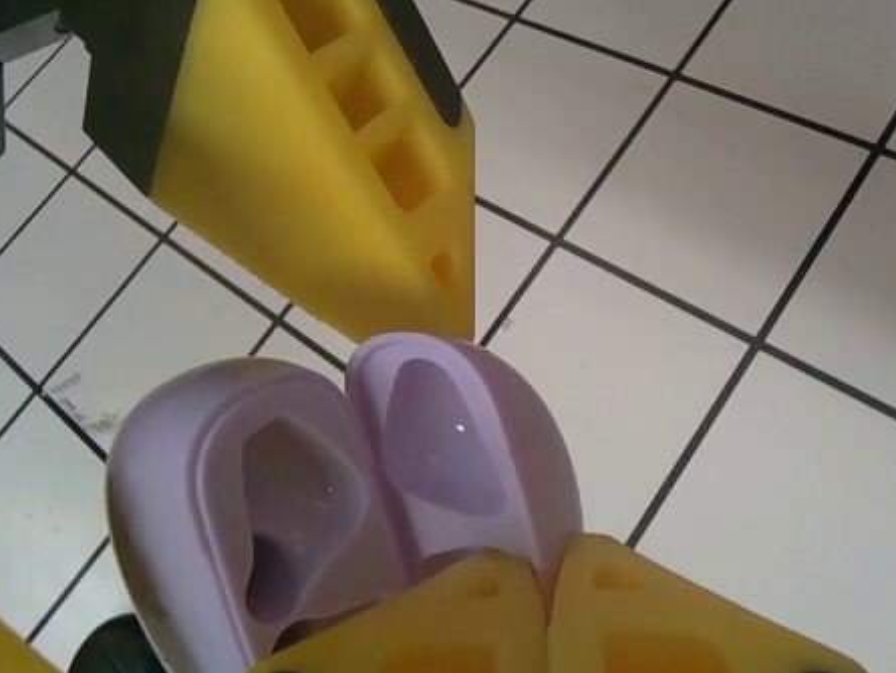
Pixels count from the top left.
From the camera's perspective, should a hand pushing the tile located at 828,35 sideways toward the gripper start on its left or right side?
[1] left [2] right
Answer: 2
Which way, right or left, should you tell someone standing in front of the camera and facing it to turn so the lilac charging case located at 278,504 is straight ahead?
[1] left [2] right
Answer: 2
